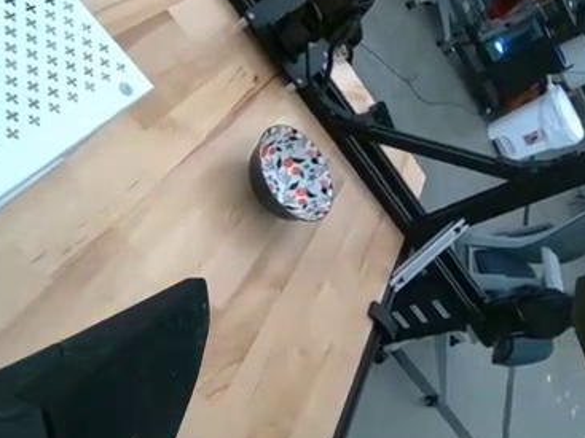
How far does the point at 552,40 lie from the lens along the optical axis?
12.589 feet

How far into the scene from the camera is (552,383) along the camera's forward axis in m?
3.358

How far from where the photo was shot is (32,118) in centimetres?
31.8

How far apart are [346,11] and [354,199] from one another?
0.270 m

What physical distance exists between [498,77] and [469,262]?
2.735 m

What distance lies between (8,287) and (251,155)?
316 millimetres

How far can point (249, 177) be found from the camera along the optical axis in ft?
2.065

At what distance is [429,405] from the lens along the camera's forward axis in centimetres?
225.8

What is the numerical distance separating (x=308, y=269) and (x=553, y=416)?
328.8 cm

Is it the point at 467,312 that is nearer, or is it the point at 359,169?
the point at 359,169

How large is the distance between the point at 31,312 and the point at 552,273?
157.1 cm

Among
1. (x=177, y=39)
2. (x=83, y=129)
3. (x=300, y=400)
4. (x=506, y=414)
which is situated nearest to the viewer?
(x=83, y=129)

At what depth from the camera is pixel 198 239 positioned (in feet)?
1.802

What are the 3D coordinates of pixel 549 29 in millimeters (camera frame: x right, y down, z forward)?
(2023, -1498, 3840)

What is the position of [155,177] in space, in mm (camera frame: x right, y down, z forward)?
(-136, -42, 537)

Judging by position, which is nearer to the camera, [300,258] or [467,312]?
[300,258]

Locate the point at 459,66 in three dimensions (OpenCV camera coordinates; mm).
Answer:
(1403, -1281, 4173)

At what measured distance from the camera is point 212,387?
0.502 metres

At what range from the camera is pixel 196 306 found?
102mm

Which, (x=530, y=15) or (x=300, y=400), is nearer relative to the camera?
(x=300, y=400)

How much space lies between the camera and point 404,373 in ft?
7.244

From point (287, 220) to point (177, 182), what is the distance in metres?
0.128

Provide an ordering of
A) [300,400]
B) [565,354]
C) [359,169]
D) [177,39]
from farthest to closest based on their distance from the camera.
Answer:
[565,354] → [359,169] → [177,39] → [300,400]
